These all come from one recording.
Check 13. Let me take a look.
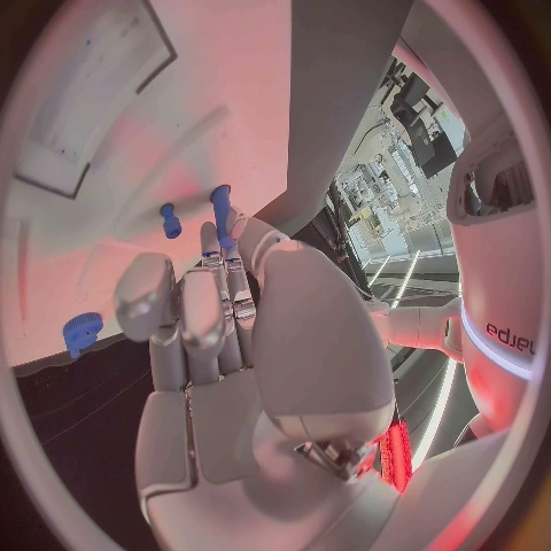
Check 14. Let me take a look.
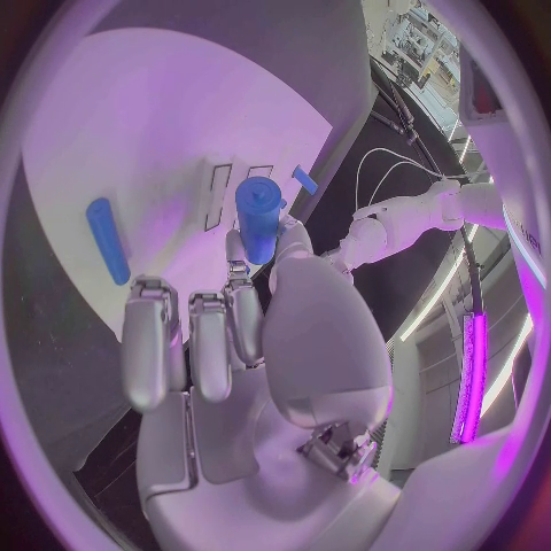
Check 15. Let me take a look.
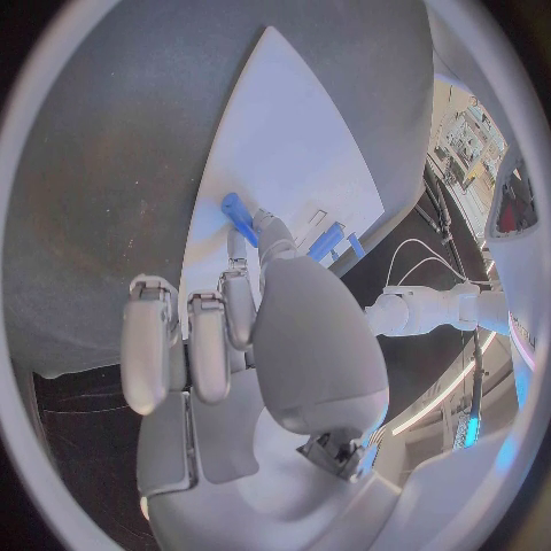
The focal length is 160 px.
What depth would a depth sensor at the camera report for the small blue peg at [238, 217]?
approximately 4.4 in
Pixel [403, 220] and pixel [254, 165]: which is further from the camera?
pixel [403, 220]
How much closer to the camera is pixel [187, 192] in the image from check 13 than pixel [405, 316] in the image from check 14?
29.6 in
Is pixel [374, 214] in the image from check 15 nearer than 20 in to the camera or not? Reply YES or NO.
YES
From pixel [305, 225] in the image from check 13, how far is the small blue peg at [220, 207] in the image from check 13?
approximately 24.1 in
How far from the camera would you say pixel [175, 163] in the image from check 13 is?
approximately 3.2 in
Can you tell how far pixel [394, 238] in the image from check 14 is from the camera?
approximately 12.2 in
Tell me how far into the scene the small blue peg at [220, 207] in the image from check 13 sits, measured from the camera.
approximately 5.0 in
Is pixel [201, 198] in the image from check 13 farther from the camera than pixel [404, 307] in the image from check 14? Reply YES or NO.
NO
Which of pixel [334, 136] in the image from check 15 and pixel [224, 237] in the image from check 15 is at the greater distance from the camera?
pixel [224, 237] in the image from check 15
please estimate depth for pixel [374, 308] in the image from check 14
approximately 37.7 in
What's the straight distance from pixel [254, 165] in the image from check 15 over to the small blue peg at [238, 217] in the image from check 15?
approximately 1.3 in
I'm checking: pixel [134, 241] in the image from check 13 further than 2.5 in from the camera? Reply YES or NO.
YES
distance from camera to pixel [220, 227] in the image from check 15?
approximately 5.1 in
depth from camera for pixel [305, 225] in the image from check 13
approximately 27.0 in
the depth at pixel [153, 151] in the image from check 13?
approximately 2.6 in
